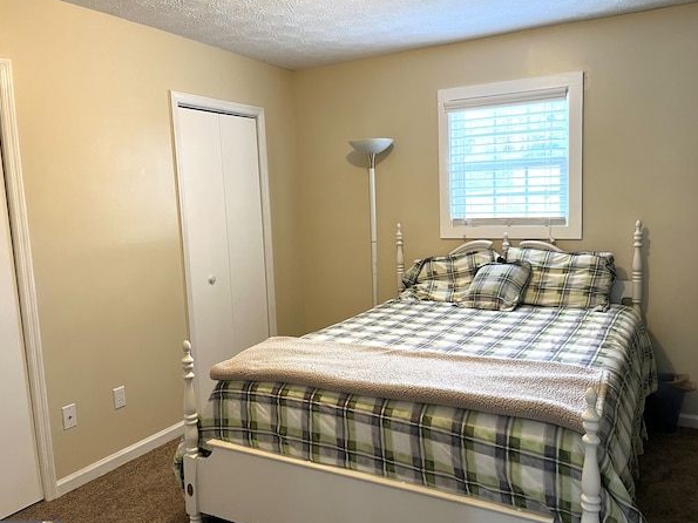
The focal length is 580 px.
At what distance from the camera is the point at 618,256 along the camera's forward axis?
3.36m

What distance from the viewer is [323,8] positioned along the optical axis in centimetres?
294

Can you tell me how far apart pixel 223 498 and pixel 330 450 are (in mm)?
541

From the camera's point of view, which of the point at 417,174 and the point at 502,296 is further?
the point at 417,174

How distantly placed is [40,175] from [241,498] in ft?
5.60

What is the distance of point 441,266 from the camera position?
12.1 ft

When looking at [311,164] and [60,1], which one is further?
[311,164]

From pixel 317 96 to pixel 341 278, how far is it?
135 centimetres

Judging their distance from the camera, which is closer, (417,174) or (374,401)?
(374,401)

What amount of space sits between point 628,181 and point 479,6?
1301 millimetres

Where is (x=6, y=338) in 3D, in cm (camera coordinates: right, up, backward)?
(-150, -34, -254)

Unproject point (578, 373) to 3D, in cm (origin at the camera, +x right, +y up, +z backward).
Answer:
(80, -39, -200)

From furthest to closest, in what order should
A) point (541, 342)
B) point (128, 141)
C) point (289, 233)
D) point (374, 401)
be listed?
point (289, 233)
point (128, 141)
point (541, 342)
point (374, 401)

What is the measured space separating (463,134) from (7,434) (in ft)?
9.90

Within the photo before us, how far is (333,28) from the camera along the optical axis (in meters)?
3.29

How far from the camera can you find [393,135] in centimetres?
398

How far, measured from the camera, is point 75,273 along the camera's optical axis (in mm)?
2812

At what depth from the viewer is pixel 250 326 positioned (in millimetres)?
3997

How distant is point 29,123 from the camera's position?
2613 mm

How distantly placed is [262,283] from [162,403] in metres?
1.13

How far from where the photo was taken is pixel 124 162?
3.05 metres

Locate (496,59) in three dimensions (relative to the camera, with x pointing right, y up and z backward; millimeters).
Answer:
(917, 1255, -3579)

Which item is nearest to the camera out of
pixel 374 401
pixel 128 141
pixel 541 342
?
pixel 374 401
